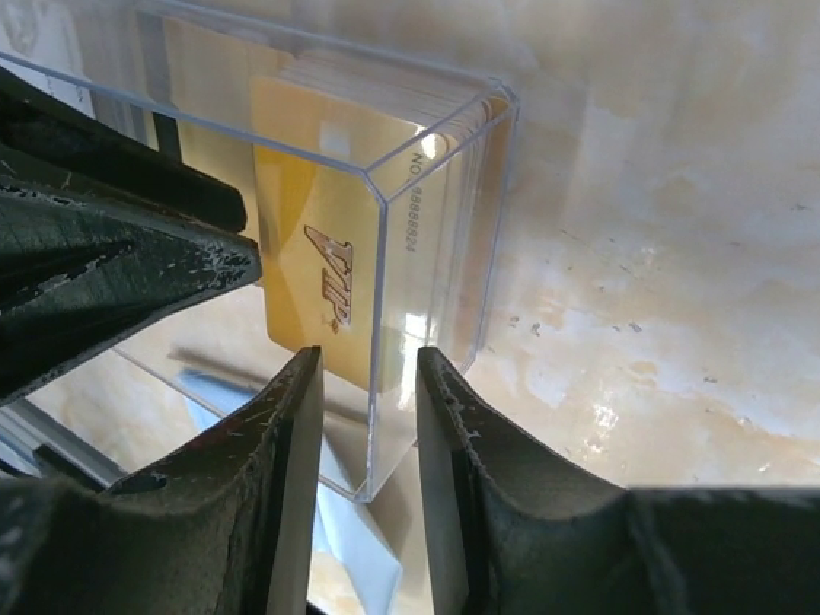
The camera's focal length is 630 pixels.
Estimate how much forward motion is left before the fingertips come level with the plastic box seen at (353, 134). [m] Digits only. 0.033
